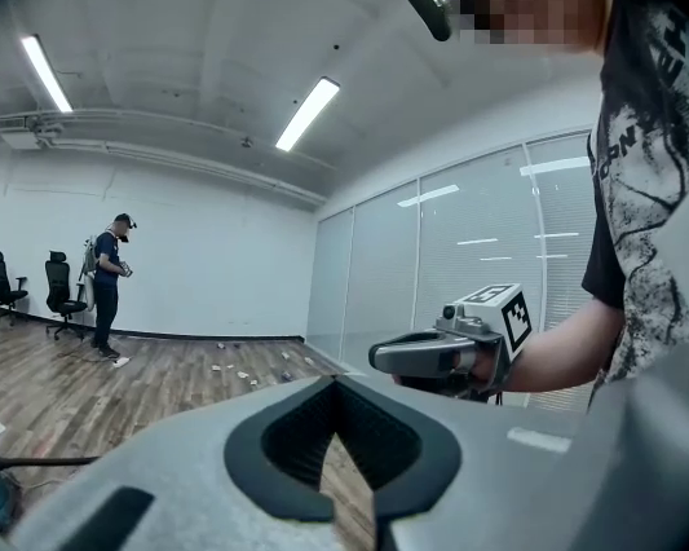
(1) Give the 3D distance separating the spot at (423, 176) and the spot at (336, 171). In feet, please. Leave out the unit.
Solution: 6.3
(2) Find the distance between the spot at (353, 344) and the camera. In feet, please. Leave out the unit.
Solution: 8.1
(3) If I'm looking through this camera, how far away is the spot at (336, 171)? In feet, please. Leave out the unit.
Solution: 11.0
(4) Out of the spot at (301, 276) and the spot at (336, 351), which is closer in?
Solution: spot at (336, 351)
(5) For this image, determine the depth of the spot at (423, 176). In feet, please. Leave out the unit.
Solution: 6.3
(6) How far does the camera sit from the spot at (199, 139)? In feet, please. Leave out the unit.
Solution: 7.4
